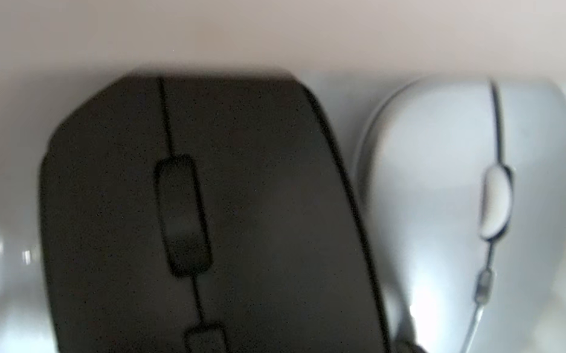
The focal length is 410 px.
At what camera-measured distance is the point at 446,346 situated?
103mm

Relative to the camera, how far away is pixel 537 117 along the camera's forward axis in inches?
3.67

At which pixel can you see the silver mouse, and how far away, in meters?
(466,211), 0.092 meters

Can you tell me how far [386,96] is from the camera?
0.282 ft

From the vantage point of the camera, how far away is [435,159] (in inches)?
3.40

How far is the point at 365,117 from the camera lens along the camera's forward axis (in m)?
0.09

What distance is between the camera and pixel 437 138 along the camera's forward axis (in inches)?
3.37

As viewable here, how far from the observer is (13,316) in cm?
9.0

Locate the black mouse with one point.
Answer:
(210, 263)

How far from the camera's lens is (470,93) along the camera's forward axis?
0.09 metres
